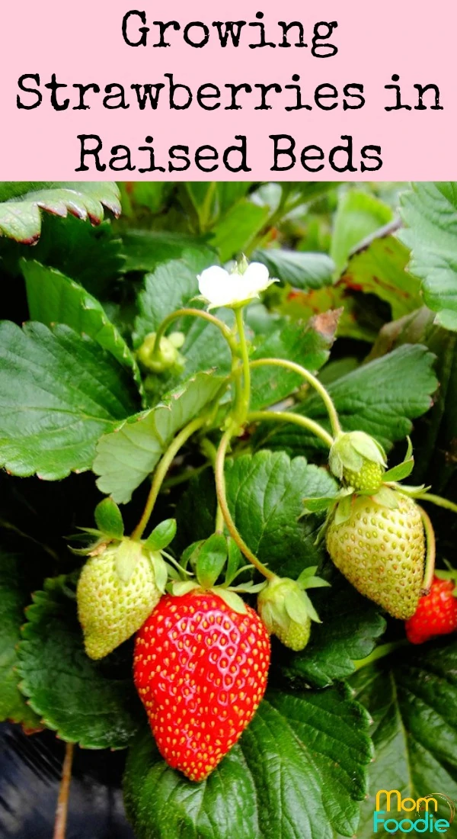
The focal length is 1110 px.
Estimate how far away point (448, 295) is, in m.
0.301
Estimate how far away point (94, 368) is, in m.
0.296
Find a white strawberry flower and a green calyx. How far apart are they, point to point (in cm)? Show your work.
White strawberry flower: pixel (233, 284), depth ~ 26.8 cm
Green calyx: pixel (363, 477), depth ~ 26.6 cm
Gap across the image ~ 5.6 cm
Depth gap = 26.8 - 26.6 = 0.2 cm
Distance = sqrt(gap across the image**2 + depth gap**2) = sqrt(5.6**2 + 0.2**2) = 5.6 cm
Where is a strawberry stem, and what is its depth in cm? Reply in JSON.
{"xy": [226, 510], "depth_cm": 27.2}
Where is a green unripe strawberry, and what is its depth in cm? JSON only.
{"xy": [381, 551], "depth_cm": 26.9}
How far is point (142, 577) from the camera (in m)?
0.268
